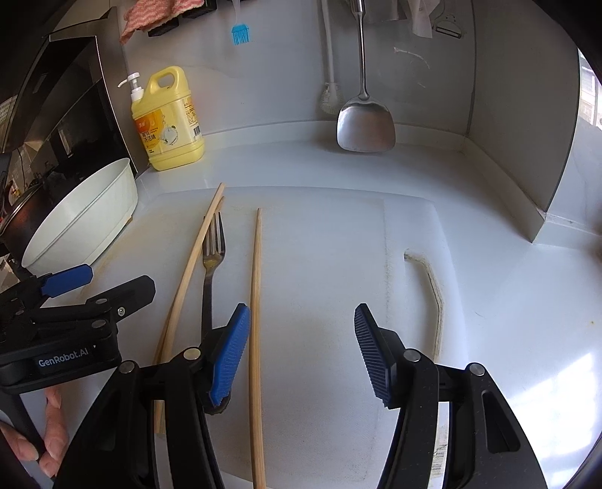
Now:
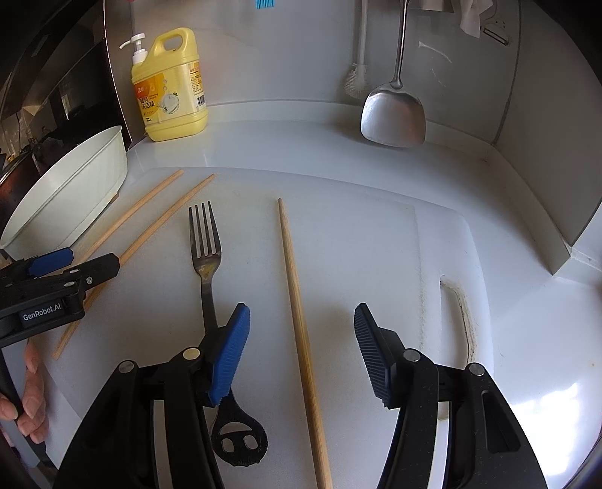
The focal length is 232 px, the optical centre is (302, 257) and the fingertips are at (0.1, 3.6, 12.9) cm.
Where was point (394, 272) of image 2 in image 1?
[363, 251]
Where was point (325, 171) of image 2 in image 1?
[308, 182]
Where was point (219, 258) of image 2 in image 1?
[223, 255]
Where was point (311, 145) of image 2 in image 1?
[296, 162]
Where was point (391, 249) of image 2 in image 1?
[361, 234]
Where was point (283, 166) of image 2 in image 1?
[272, 182]
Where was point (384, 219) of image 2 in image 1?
[356, 212]
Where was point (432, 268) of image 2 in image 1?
[397, 244]
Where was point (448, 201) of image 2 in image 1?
[421, 193]
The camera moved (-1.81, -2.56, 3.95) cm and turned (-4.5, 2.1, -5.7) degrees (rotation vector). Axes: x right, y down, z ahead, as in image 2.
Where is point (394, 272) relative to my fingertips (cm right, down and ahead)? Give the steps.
Match in image 1: (363, 251)
Lens distortion: too large to triangulate
Depth by eye ≈ 14.8 cm
Right of the camera ≈ 6.2 cm
Down from the camera ≈ 1.1 cm
Offset = (right, down, depth) − fingertips = (6.2, 1.1, 14.8) − (0.1, 3.6, 12.9) = (6.1, -2.5, 1.9) cm
Is that point where the fingertips would close? no
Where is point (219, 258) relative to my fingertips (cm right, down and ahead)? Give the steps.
Match in image 1: (223, 255)
Lens distortion: small
Corrected for the turn = (223, 255) rotated by (4.5, -2.1, 5.7) degrees = (214, 228)
Disparity in y = 228 − 258 = -30 px
Pixels from centre = 228 − 257 = -29 px
Depth = (focal length × move down − pixels from centre × move ahead) / disparity = (232 × (-2.56) − (-29) × 3.95) / (-30) = (-593.92 − (-114.55)) / (-30) = -479.37 / (-30) = 16.0 cm
Right of the camera ≈ -6.0 cm
Down from the camera ≈ 0.1 cm
Offset = (right, down, depth) − fingertips = (-6.0, 0.1, 16.0) − (0.1, 3.6, 12.9) = (-6.1, -3.5, 3.1) cm
Is that point where the fingertips would close? no
